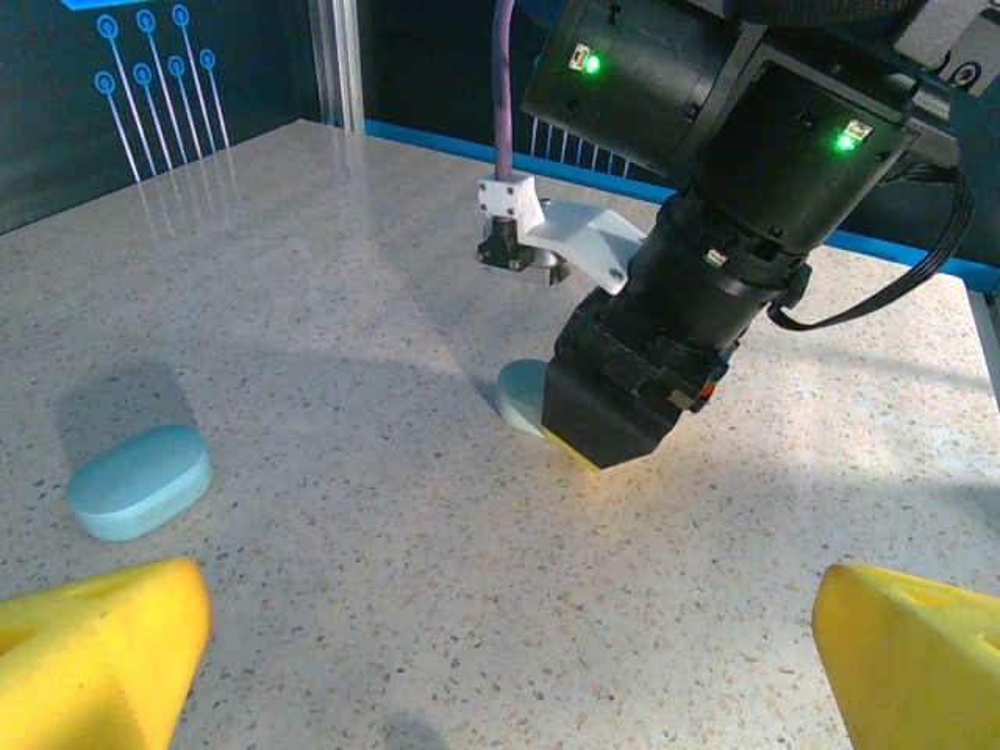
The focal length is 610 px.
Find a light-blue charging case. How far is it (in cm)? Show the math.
Location: (136, 485)
Edges: (120, 444), (166, 521)
Apparent size = sqrt((166 - 120)^2 + (521 - 444)^2) = 90 px
Real size ≈ 4.2 cm
Depth = focal length * real size / apparent size = 610 * 4.2 / 90 = 28.5 cm
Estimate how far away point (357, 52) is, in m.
0.711
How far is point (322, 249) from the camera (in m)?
0.483
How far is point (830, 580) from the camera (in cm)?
8.7
